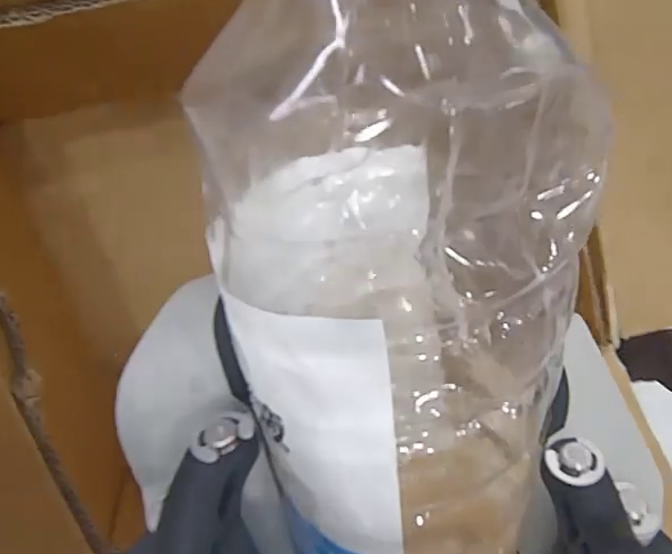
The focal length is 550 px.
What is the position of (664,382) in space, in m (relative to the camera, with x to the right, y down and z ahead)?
(0.652, 0.206, 0.999)

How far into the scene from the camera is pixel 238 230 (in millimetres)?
79

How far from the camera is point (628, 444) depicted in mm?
92

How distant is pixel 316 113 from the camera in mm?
71

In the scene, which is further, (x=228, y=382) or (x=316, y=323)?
(x=228, y=382)

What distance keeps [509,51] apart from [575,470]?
2.56 inches

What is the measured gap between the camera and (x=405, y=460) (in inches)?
3.25

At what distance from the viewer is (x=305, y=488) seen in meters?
0.091

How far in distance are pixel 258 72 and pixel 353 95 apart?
0.044 ft

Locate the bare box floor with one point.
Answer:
[98, 198]

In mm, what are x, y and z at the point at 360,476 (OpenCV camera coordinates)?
(4, 32, 85)

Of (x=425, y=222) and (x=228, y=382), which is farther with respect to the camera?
(x=228, y=382)

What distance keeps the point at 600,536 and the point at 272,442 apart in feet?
0.178

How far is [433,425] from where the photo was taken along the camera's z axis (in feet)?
0.265

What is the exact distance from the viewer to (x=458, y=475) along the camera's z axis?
85 mm

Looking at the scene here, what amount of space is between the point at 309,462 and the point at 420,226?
0.043m

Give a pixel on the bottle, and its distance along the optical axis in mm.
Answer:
(394, 221), 71 mm

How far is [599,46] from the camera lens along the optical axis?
302 millimetres

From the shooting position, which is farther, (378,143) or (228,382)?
(228,382)
